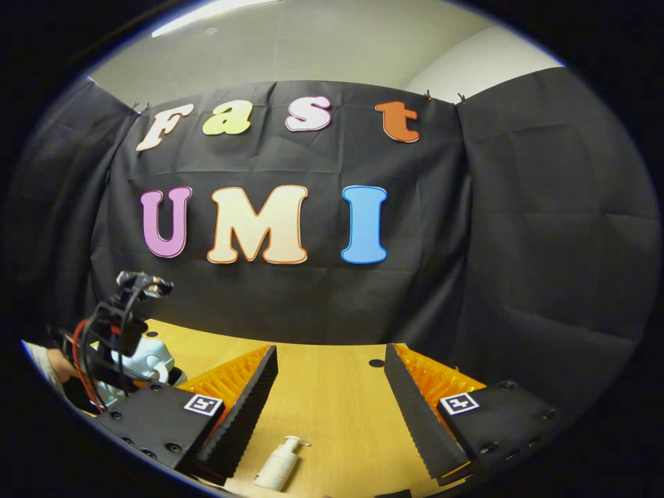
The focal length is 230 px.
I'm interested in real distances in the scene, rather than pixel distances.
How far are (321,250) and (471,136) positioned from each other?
92.9 centimetres

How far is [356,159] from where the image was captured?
2.746 feet

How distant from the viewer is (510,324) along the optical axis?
0.576 meters

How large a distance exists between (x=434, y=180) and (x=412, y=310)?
2.052 ft

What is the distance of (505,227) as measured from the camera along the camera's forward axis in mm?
641

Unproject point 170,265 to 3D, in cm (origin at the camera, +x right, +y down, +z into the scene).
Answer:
(-68.0, 7.2, 75.6)

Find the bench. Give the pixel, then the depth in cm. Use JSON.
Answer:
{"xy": [333, 408], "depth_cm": 39.4}

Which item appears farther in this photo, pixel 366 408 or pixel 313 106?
pixel 313 106

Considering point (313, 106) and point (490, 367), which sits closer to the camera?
point (490, 367)

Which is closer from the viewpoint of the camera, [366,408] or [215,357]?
[366,408]

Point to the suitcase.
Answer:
(147,356)

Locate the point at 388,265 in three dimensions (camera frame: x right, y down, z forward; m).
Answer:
(0.216, 0.073, 0.830)

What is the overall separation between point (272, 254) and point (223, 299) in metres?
0.291

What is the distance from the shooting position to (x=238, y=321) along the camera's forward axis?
787 mm

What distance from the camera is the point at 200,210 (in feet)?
2.540

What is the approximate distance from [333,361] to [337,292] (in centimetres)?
29.0

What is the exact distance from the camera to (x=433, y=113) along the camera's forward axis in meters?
0.854

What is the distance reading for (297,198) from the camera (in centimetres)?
81.4

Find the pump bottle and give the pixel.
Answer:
[279, 463]

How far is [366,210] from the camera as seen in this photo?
0.825 metres
